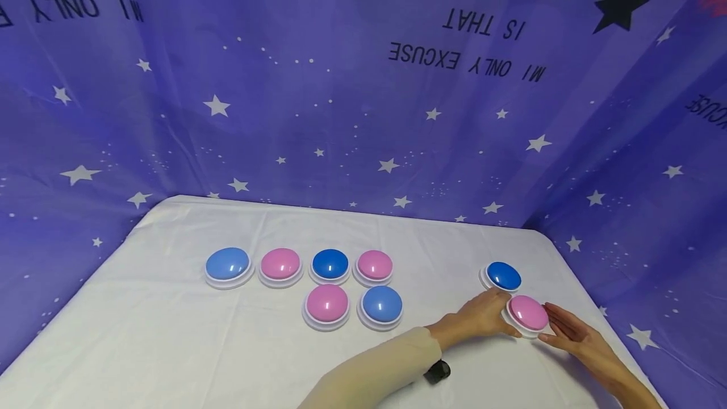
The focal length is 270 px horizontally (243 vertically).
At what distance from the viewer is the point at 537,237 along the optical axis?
2.444ft

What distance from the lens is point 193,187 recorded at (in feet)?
2.052

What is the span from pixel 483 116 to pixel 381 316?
0.454 metres

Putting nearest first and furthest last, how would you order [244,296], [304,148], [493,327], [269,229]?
1. [493,327]
2. [244,296]
3. [304,148]
4. [269,229]

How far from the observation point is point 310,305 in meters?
0.461

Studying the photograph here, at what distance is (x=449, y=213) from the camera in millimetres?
712

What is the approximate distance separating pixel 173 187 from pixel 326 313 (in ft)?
1.575

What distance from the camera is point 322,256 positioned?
0.541m

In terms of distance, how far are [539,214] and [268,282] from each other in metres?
0.794

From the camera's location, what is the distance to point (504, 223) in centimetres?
74.8

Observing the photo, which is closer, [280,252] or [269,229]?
[280,252]

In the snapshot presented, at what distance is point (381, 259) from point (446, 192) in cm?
25.1

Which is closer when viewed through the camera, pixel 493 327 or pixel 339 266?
pixel 493 327

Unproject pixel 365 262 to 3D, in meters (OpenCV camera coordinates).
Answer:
(0.000, 0.132, 0.547)

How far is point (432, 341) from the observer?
0.380 meters

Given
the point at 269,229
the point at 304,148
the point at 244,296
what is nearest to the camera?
the point at 244,296

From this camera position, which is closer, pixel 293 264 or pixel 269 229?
pixel 293 264

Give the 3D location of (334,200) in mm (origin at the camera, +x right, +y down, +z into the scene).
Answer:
(-78, -13, 674)

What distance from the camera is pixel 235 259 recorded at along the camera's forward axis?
0.505 metres

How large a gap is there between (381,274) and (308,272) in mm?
145

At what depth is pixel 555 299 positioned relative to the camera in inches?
22.64

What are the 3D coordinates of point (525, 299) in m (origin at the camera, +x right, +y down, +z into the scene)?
(0.321, 0.210, 0.534)

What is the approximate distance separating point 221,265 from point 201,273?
0.046m
